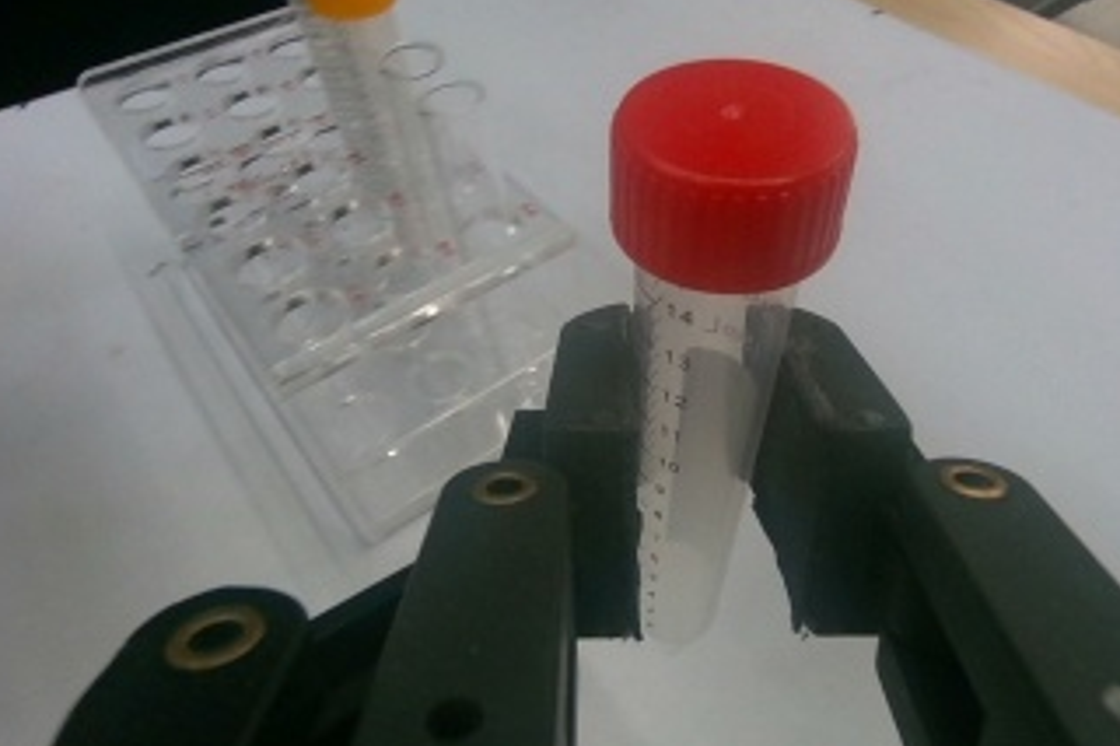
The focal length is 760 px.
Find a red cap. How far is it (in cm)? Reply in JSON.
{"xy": [729, 131], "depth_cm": 5.3}
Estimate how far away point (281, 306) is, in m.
0.178
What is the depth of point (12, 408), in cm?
24.3
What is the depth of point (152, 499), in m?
0.223
